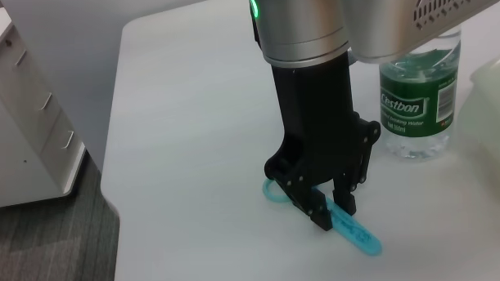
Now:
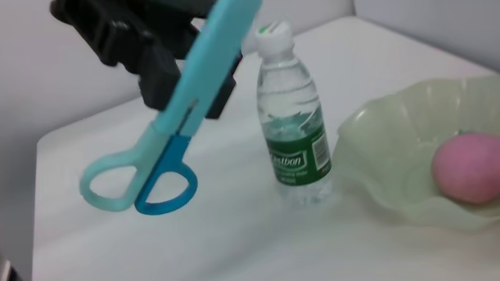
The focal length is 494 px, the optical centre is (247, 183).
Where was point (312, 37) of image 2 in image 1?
out of view
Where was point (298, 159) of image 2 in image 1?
[415, 106]
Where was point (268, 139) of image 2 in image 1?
[385, 77]
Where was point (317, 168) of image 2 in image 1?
[437, 120]
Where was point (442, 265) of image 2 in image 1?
out of view
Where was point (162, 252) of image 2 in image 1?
[237, 182]
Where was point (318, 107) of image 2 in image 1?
[458, 45]
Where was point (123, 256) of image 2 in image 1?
[196, 177]
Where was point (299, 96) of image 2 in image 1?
hidden
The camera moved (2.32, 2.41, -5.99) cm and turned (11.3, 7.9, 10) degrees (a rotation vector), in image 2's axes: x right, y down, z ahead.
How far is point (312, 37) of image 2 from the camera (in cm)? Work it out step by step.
Match in image 1: out of view, so can't triangulate
Depth by eye ≈ 87.4 cm
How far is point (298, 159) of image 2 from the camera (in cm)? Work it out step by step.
Match in image 1: (415, 106)
Lens distortion: small
With the camera's turn undone = (415, 106) rotated by (-11.3, -7.9, -10) degrees = (333, 184)
Disparity in x = 333 − 298 = 35 px
Pixels from centre = 333 − 247 = 86 px
Depth = (focal length × move right − pixels from centre × move ahead) / disparity = (494 × 2.32 − 86 × (-5.99)) / 35 = (1146.08 − (-515.14)) / 35 = 1661.22 / 35 = 47.5 cm
